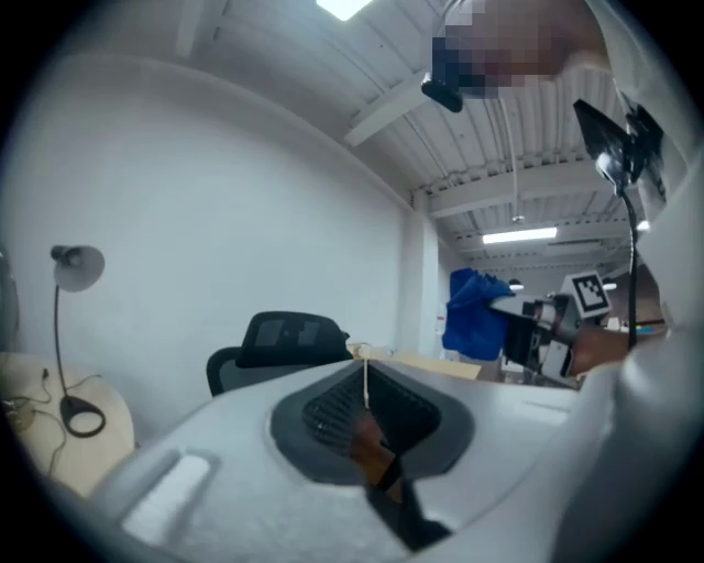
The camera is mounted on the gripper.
Roughly how far is point <360, 333> from the cloth near <473, 316> in the actual scene?
Answer:
1.281 meters
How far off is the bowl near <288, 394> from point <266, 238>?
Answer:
not in this picture
